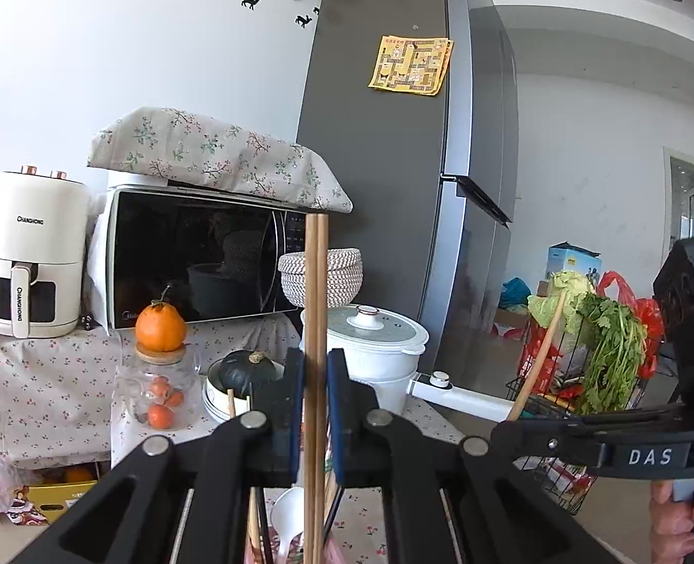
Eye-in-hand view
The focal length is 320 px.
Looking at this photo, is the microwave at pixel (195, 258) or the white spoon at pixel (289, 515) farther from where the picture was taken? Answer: the microwave
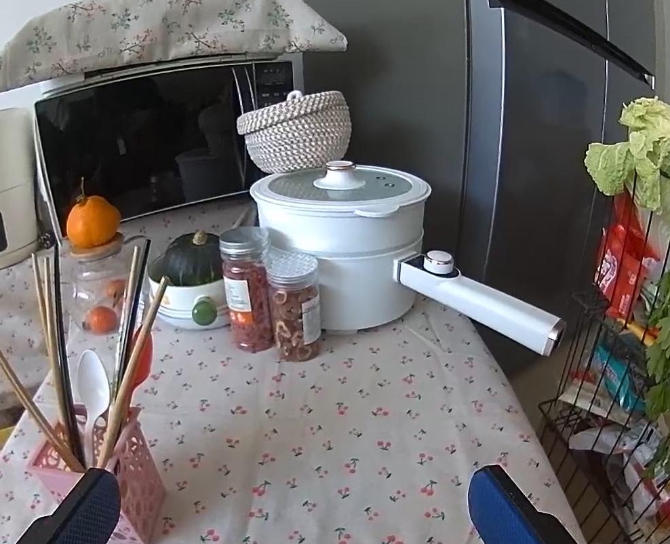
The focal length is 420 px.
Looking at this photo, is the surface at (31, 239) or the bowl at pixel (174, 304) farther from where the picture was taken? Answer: the surface at (31, 239)
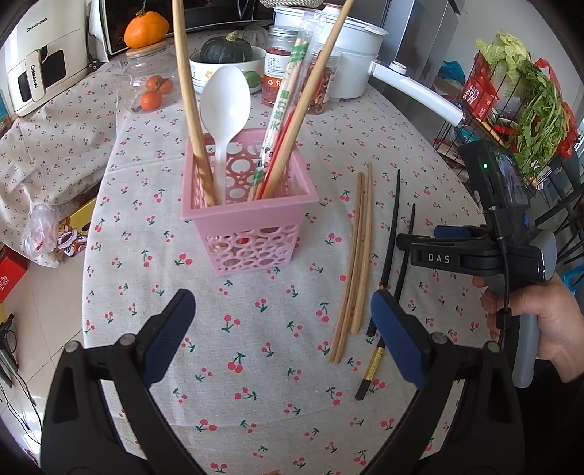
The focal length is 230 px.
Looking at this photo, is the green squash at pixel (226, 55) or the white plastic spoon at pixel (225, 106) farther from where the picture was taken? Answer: the green squash
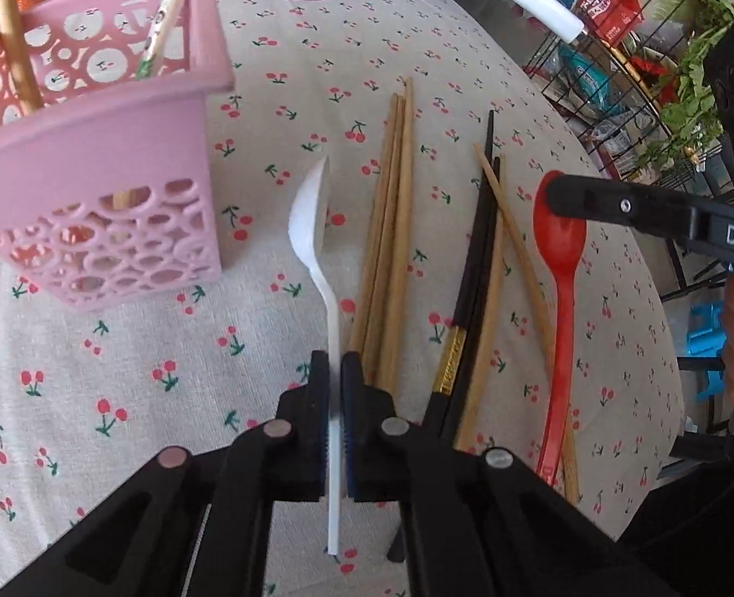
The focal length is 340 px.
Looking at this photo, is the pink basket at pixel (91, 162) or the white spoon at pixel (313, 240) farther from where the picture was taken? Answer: the white spoon
